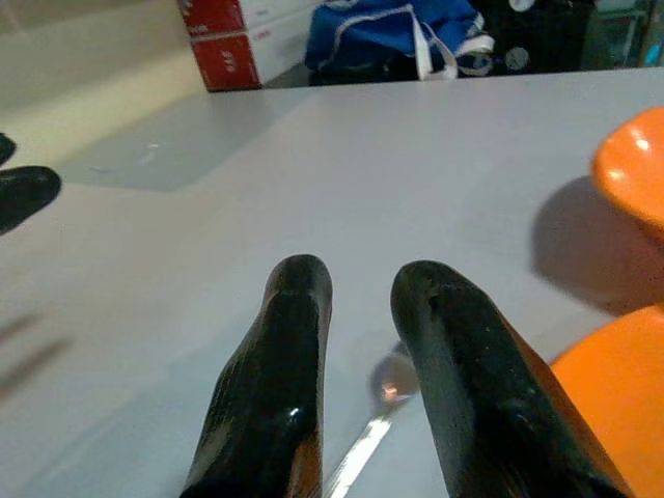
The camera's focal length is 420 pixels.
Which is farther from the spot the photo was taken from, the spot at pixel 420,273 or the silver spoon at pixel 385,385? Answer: the silver spoon at pixel 385,385
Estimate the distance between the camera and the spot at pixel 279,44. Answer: 82.9cm
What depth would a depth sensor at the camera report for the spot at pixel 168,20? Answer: 79.9cm
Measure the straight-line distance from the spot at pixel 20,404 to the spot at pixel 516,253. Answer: 31.6cm
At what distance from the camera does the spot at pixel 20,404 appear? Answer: 24.8cm
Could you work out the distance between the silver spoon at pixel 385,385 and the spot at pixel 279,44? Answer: 78.9cm
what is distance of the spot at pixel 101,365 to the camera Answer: 26.0cm
